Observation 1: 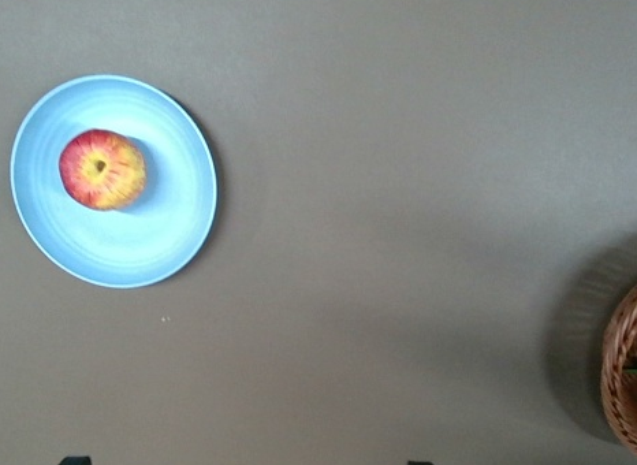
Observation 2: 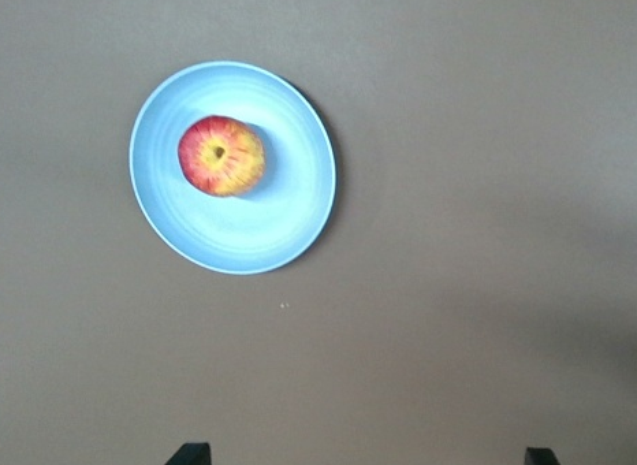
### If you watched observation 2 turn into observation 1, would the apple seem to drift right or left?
left

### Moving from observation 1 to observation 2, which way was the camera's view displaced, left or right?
left

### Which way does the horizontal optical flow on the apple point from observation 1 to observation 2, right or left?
right

